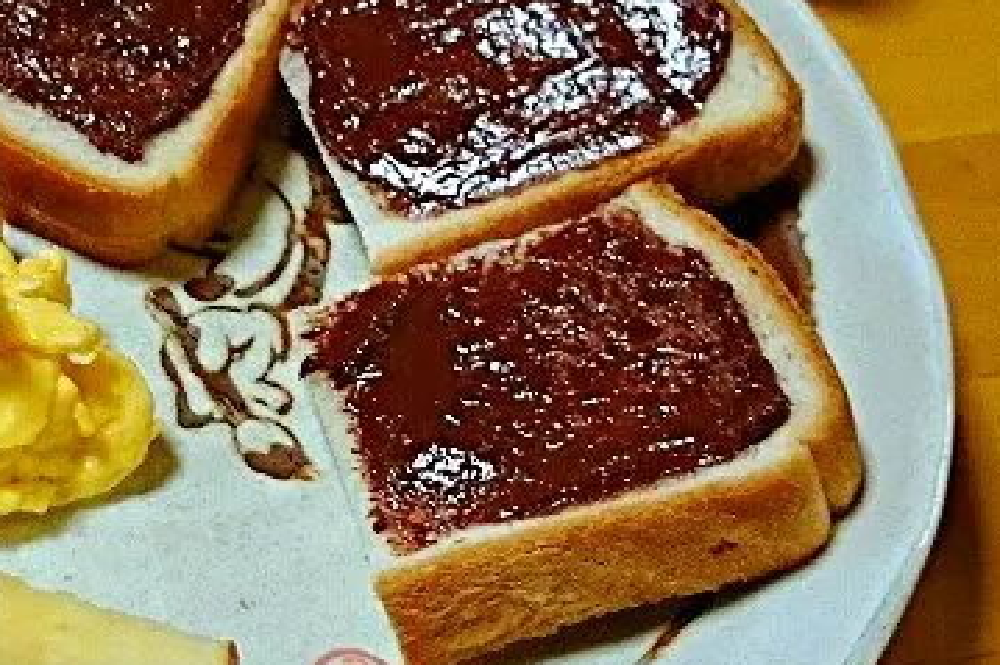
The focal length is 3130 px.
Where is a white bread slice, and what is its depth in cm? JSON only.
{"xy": [625, 524], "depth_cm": 42.7}
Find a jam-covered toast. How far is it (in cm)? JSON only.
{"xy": [577, 424], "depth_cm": 43.7}
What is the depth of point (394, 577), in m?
0.426
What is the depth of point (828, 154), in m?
0.478
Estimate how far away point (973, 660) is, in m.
0.451
